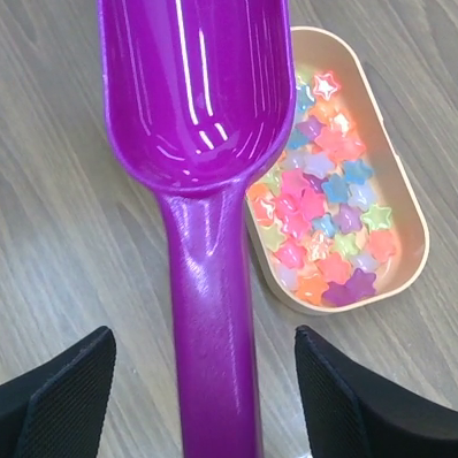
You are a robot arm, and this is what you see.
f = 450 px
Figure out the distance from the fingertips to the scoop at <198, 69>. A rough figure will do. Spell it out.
Three inches.
